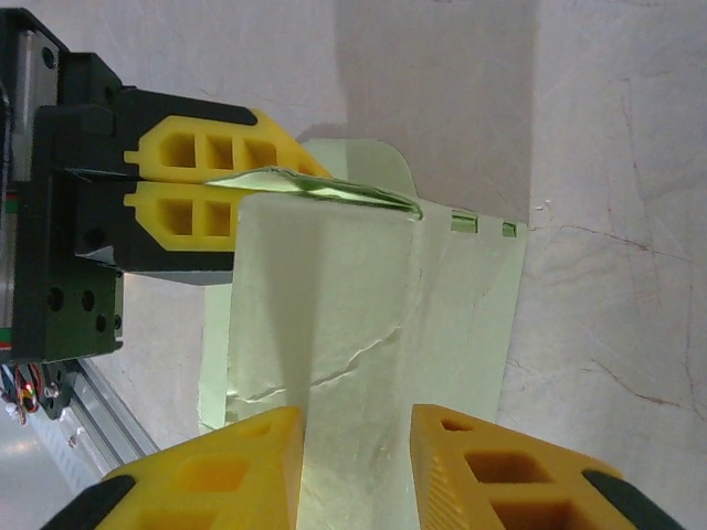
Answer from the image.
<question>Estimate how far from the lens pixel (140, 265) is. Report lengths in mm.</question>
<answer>121 millimeters</answer>
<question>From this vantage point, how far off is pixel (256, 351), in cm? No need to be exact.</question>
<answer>10 centimeters</answer>
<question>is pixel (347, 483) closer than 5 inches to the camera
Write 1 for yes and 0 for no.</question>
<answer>1</answer>
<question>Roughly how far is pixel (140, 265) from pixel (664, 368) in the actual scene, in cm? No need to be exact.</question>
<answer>17 centimeters</answer>
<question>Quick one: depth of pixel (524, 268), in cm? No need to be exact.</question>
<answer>17 centimeters</answer>
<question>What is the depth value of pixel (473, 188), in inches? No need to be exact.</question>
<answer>7 inches</answer>
